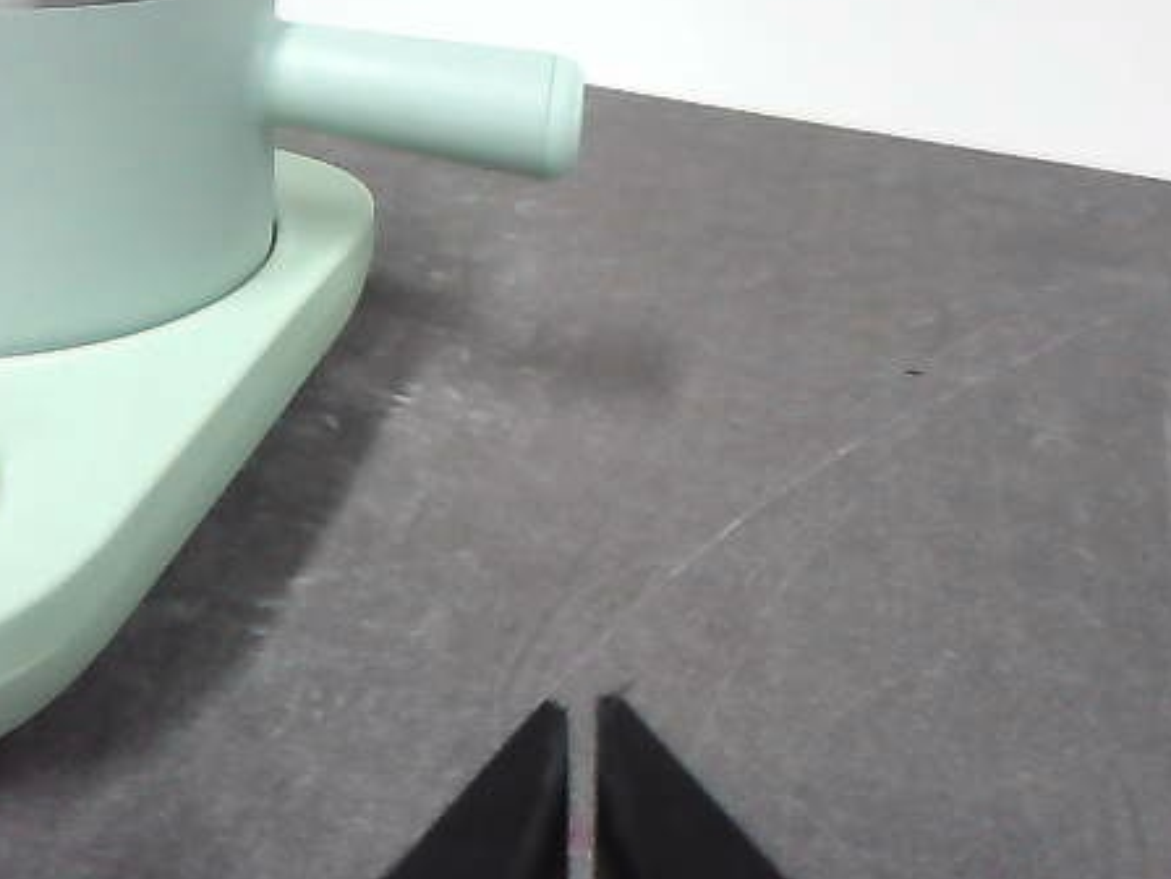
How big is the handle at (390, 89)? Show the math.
Real span: about 8.1 cm
Edges: (265, 68), (582, 121)
Apparent span = sqrt((582 - 265)^2 + (121 - 68)^2) = 321 px
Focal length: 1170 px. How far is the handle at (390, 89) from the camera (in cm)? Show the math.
Distance = focal length * real span / apparent span = 1170 * 8.1 / 321 = 29.5 cm
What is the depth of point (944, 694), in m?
0.308
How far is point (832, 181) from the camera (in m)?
0.623
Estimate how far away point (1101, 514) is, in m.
0.388
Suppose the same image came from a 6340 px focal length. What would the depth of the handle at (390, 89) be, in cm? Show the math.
Distance = focal length * real span / apparent span = 6340 * 8.1 / 321 = 160.0 cm
